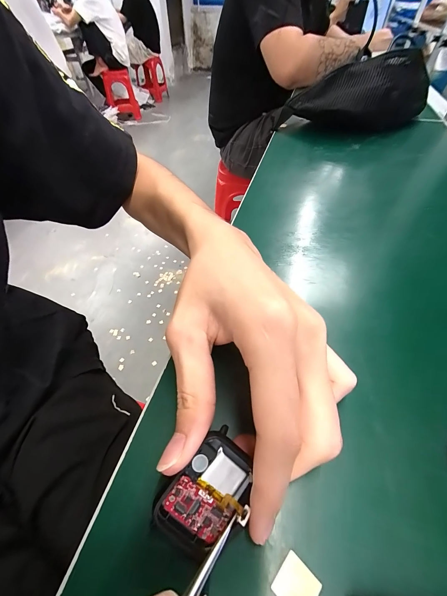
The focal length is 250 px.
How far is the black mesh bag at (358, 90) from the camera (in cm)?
43.9
